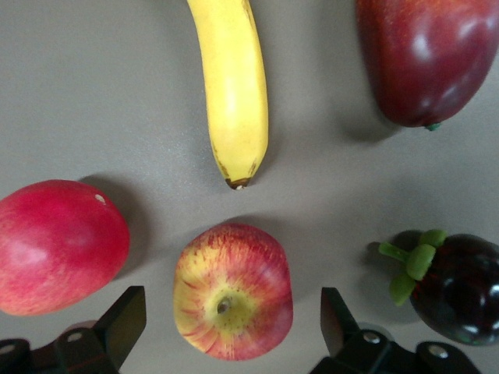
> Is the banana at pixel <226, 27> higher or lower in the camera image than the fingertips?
higher
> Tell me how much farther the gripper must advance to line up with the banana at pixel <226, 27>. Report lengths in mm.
around 9 millimeters
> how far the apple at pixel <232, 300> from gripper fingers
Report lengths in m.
around 0.009 meters
